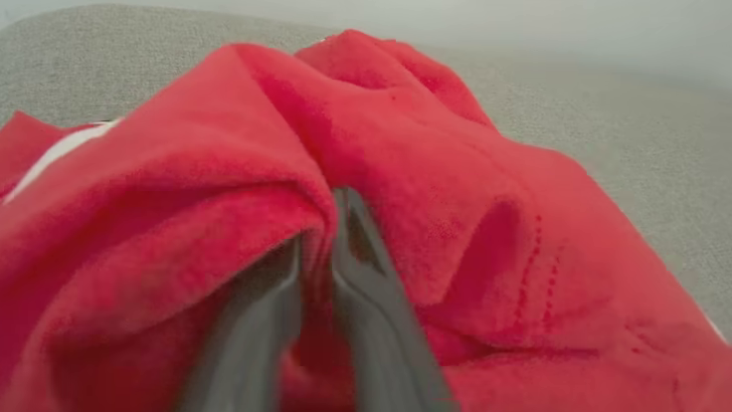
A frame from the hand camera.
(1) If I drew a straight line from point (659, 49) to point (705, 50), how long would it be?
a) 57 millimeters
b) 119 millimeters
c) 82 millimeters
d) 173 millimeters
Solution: a
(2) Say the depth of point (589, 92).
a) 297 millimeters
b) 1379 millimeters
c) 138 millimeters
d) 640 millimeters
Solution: a
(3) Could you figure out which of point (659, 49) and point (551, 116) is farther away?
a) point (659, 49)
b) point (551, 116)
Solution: a
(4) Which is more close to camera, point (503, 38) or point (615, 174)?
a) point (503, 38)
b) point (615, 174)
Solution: b
